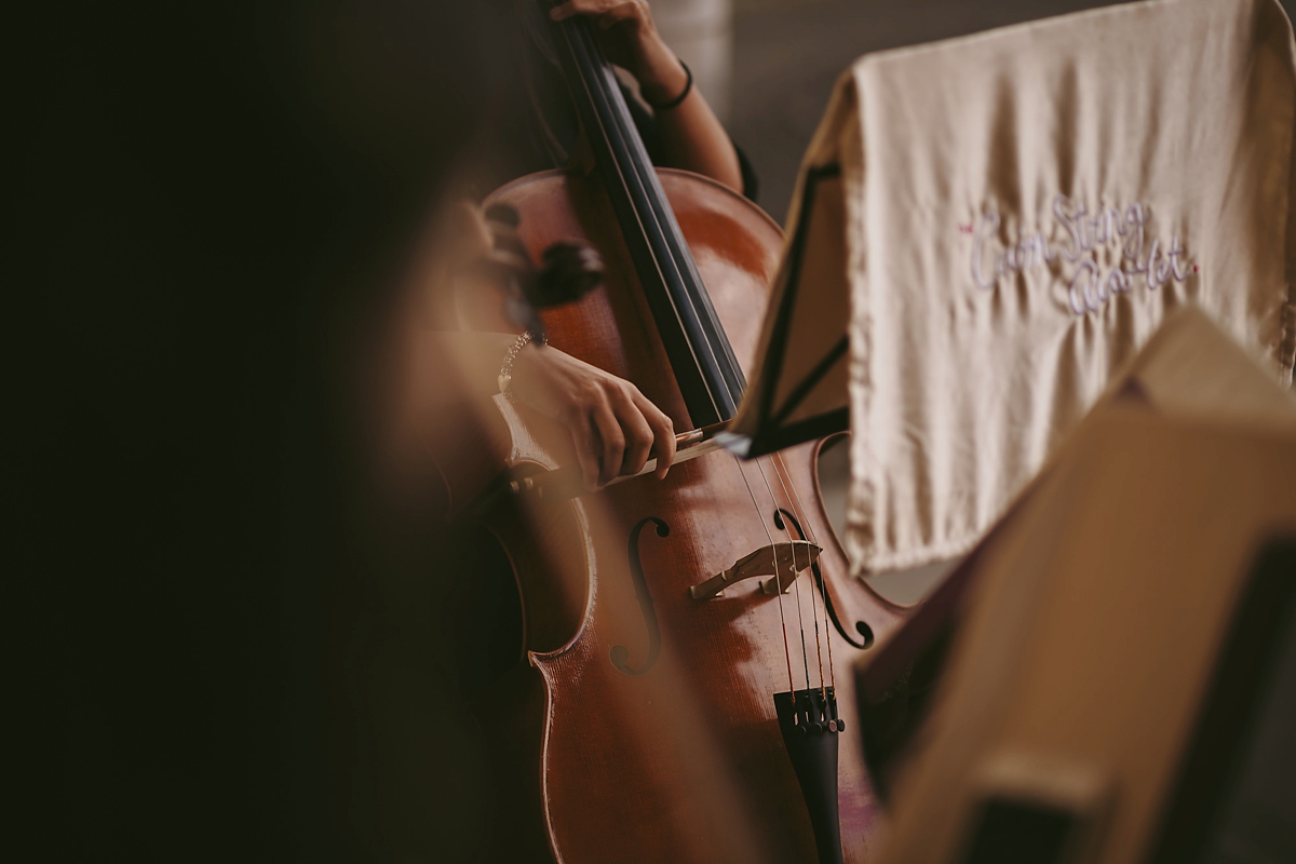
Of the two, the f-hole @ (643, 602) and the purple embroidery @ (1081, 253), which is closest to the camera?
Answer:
It's the purple embroidery.
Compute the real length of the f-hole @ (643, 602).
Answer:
It comes to about 14.2 centimeters.
